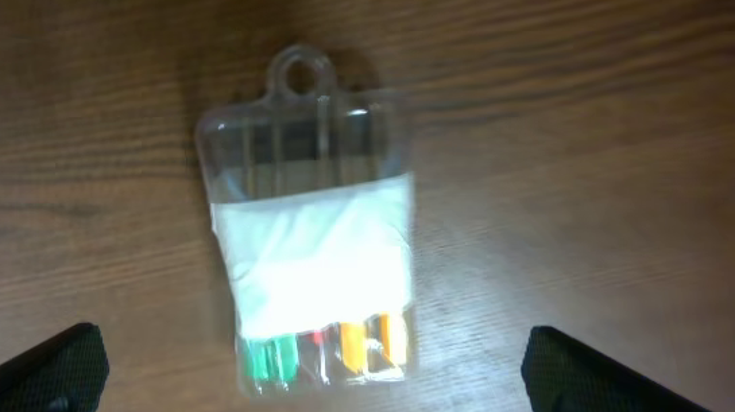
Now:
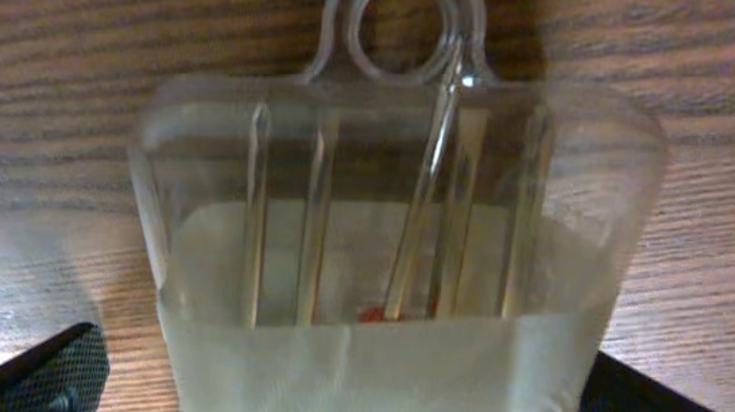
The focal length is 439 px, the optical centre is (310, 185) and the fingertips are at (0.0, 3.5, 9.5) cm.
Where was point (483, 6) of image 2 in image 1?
[336, 68]
